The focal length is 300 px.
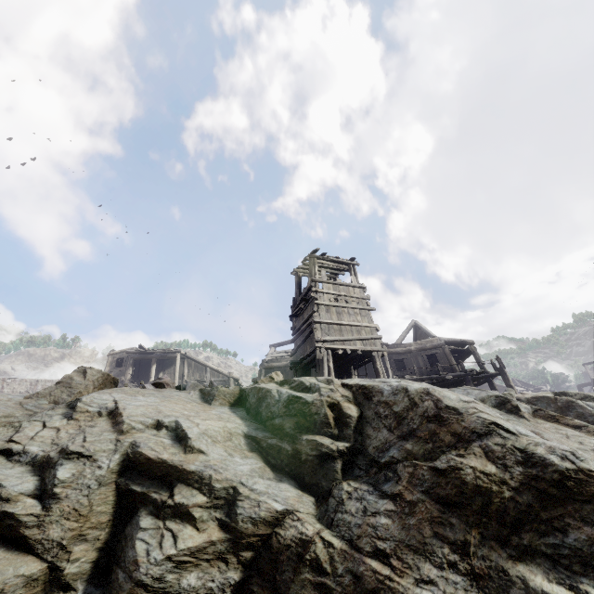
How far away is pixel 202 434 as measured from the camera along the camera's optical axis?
15.0 ft

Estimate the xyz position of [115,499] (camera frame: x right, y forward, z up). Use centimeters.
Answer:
(-242, 396, -271)

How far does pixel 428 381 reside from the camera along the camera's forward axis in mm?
19312

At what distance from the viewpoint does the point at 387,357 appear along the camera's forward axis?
821 inches

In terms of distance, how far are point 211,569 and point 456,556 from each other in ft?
9.26

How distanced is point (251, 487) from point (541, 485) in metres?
3.57

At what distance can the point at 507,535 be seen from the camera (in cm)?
334

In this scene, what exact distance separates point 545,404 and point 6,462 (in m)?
13.0

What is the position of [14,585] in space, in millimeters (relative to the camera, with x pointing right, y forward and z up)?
(-2933, 3082, -2991)

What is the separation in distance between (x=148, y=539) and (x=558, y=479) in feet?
15.9

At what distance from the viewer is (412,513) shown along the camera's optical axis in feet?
11.8

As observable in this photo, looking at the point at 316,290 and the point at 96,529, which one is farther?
the point at 316,290

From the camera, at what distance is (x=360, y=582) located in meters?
3.28

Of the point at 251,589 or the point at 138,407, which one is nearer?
the point at 251,589

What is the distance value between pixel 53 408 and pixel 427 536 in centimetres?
597

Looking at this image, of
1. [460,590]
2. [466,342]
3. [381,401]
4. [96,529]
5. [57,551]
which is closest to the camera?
[460,590]

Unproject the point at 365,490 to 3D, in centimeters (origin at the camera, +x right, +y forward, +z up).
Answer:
(94, 408, -266)

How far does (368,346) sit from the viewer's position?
14.9 m

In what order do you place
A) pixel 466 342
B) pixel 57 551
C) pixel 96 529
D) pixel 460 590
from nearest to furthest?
pixel 460 590
pixel 57 551
pixel 96 529
pixel 466 342

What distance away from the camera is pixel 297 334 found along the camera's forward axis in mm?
16516

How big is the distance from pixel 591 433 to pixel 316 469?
6.15 m

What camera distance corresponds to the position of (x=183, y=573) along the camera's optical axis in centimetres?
336

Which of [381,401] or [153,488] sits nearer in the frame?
[153,488]
